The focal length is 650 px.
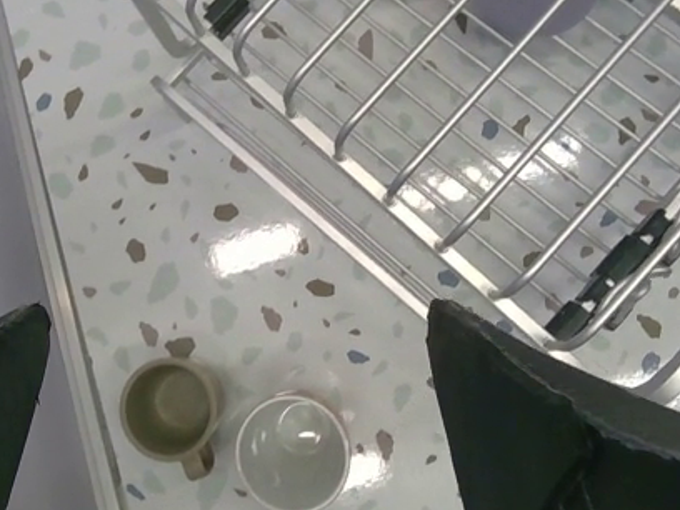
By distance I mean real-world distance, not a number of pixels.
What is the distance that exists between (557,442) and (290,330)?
0.401m

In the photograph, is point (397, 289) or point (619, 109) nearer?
point (397, 289)

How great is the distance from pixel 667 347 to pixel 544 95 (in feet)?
0.643

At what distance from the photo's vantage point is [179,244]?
1.610ft

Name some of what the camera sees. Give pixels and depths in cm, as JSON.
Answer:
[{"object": "beige cup", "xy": [167, 407], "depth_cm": 47.5}, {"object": "salmon cup", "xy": [294, 452], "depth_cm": 47.3}]

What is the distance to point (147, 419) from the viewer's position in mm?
457

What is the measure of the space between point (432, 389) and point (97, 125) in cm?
32.6

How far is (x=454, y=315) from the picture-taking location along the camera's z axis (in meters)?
0.135

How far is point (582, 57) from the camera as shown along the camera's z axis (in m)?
0.485

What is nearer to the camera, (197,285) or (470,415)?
(470,415)

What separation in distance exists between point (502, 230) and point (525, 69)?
123 millimetres

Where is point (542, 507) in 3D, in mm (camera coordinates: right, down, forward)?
(28, 35, 95)

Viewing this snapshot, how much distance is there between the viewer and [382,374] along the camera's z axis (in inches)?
18.90

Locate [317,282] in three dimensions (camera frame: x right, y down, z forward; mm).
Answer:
(-18, 20, 485)

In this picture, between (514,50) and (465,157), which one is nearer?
(514,50)

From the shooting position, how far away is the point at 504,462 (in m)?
0.109

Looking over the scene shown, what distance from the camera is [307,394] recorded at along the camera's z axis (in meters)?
0.481

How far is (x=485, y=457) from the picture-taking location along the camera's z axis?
0.382 feet
